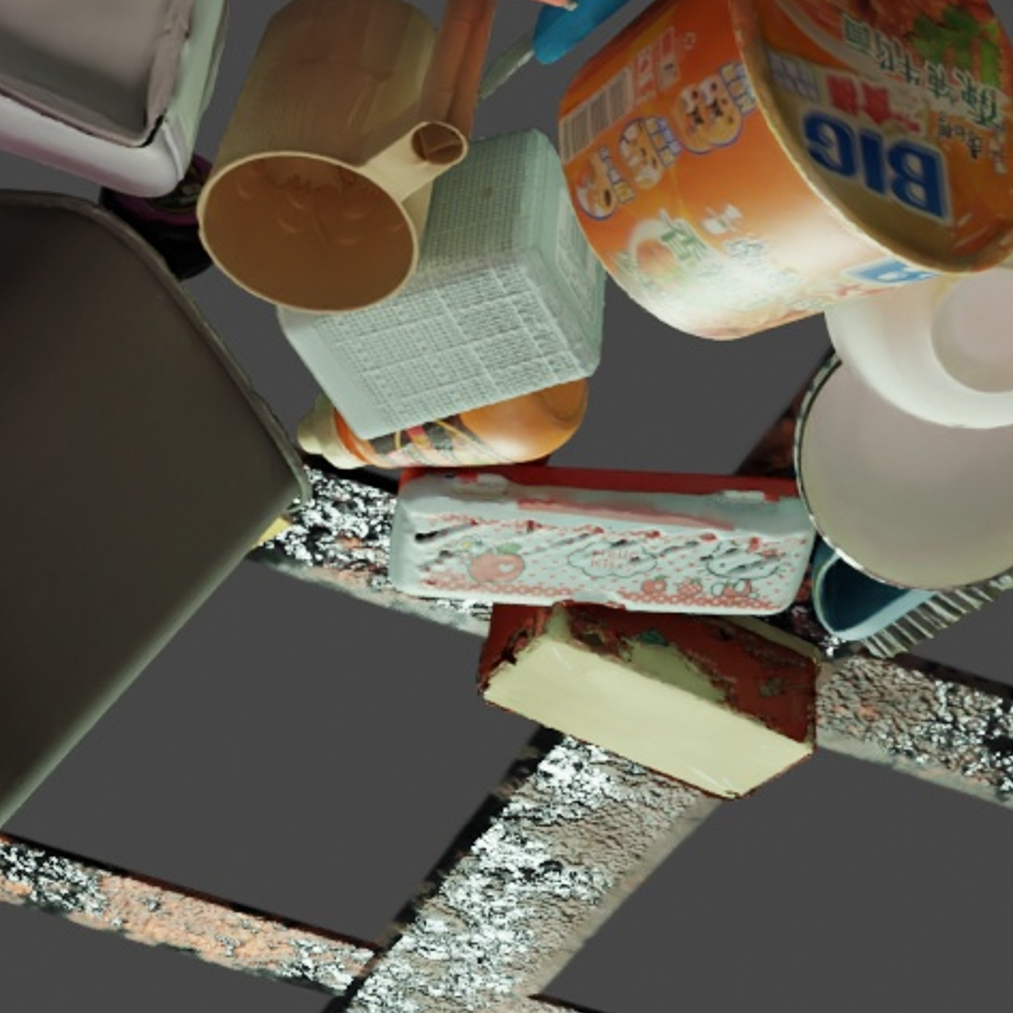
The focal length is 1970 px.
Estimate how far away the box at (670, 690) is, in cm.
101.7
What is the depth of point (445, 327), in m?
0.771
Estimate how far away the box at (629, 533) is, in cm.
93.6
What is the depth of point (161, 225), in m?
0.817
